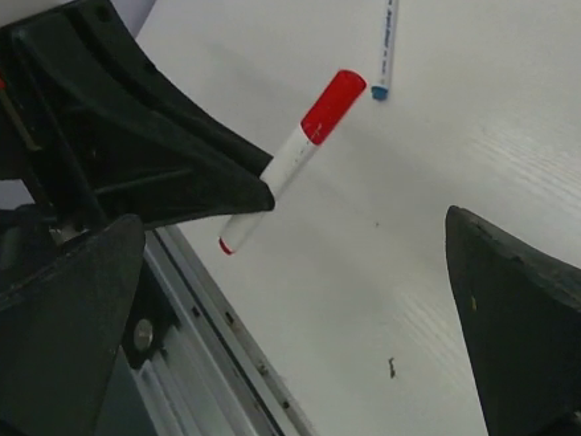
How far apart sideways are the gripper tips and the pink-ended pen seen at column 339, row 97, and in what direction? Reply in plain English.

Compared with the fingertips, the pink-ended pen seen at column 339, row 97 sits off to the side by 1.6cm to the right.

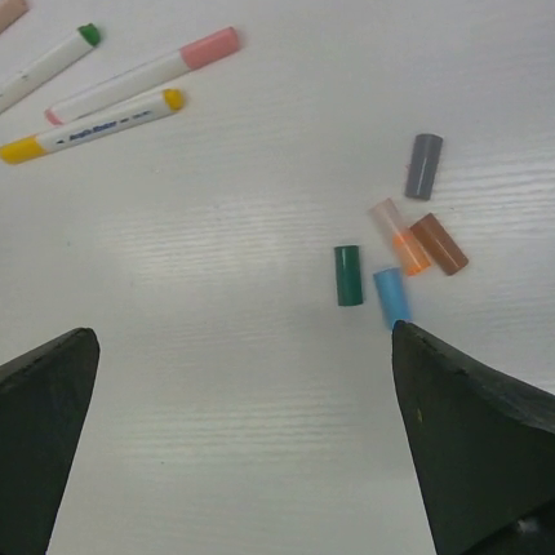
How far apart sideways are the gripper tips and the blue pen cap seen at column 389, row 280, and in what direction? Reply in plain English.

Compared with the fingertips, the blue pen cap seen at column 389, row 280 sits off to the side by 6.9cm to the right.

